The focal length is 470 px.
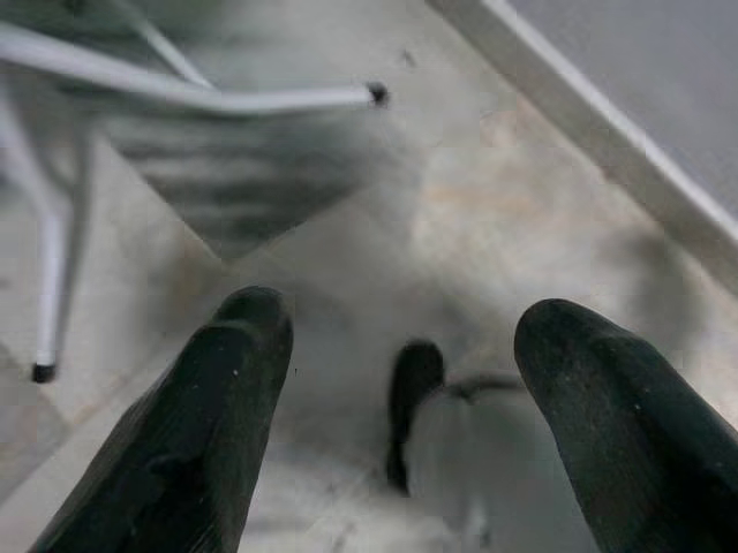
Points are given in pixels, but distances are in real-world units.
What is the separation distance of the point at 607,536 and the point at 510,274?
0.615 metres

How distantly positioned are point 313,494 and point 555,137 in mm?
611

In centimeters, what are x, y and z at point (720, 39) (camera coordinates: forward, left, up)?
(43.1, -32.1, 22.0)

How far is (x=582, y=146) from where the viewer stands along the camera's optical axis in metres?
0.684

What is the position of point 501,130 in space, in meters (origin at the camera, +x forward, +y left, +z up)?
(0.695, -0.190, 0.217)

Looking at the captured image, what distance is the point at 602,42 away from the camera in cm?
53.7

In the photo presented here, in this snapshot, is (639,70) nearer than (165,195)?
Yes

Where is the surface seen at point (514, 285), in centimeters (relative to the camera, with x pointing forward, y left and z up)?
(66.2, -20.0, -1.2)

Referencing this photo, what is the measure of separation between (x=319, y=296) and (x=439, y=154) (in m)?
0.272

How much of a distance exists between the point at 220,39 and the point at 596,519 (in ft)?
2.957

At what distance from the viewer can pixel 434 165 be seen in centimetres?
68.8

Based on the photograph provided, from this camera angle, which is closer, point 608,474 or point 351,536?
point 608,474

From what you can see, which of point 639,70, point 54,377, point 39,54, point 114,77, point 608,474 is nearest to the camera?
point 608,474

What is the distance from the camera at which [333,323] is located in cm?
64.9

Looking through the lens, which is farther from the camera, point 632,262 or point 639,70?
point 632,262

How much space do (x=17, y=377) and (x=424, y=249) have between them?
0.586 m

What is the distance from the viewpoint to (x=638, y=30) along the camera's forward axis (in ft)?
1.604

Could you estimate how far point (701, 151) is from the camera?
0.541 metres

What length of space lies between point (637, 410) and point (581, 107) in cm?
66.5

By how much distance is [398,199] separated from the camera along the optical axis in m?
0.679

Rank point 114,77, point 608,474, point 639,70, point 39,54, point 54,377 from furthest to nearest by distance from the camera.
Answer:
point 54,377 > point 639,70 > point 114,77 > point 39,54 > point 608,474

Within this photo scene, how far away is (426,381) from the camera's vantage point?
2.039ft

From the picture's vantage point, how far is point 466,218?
67.6cm
